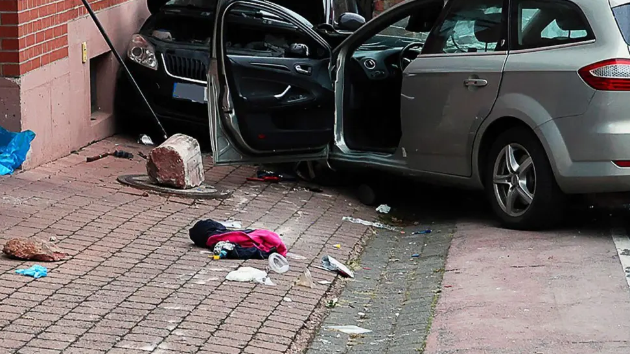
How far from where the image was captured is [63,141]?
10.6 meters

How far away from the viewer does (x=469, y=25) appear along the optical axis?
9.11 metres

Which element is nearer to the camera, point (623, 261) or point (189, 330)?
point (189, 330)

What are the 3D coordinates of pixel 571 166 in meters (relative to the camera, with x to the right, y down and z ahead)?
(1.63, -0.07, 8.01)

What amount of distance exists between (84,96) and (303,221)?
299cm

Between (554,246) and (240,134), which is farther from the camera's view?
(240,134)

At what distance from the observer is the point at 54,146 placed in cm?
1035

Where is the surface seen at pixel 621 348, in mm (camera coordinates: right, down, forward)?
(1404, 787, 5771)

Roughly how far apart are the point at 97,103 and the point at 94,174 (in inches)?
79.4

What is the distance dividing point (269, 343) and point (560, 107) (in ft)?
9.67

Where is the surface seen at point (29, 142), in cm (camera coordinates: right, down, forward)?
(-208, -25, 942)

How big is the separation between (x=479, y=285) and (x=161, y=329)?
1943mm

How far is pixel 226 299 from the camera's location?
6.76 m

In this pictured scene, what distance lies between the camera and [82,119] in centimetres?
1109

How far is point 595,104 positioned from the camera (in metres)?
7.87

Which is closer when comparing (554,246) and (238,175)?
(554,246)

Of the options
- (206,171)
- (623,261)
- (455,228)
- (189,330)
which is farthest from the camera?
(206,171)

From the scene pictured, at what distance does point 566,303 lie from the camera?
260 inches

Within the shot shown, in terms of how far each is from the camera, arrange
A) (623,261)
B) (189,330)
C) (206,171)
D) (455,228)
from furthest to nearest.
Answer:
(206,171) > (455,228) > (623,261) > (189,330)

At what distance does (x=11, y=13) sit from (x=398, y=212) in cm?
327

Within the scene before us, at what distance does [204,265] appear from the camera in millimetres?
7451

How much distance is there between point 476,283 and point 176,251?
185 centimetres

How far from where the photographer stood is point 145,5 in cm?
1290
